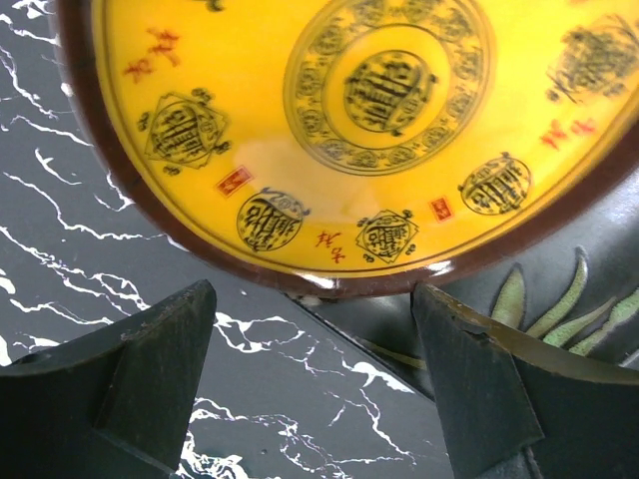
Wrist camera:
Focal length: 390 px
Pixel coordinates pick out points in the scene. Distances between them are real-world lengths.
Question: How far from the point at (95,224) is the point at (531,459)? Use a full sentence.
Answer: The distance separating the point at (531,459) and the point at (95,224) is roughly 20.2 centimetres.

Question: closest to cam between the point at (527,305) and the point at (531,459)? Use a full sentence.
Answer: Depth-wise, of the point at (527,305) and the point at (531,459), the nearer is the point at (531,459).

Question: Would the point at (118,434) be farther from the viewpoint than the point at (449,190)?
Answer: no

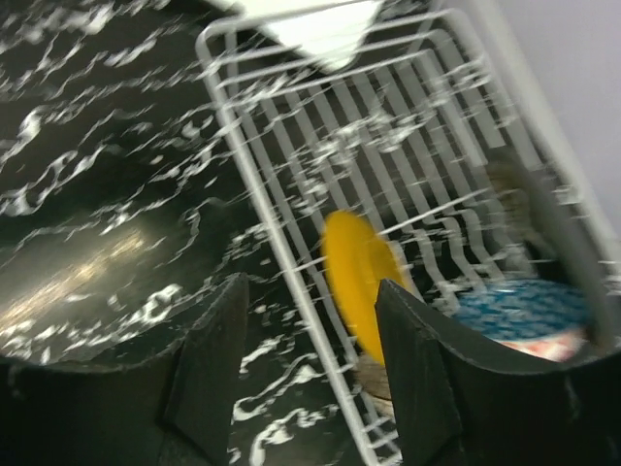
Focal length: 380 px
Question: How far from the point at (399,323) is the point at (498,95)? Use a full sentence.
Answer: The distance separating the point at (498,95) and the point at (399,323) is roughly 52.1 centimetres.

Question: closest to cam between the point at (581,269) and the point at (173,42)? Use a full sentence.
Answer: Depth-wise, of the point at (581,269) and the point at (173,42), the nearer is the point at (581,269).

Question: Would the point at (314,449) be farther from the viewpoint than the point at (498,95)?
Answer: no

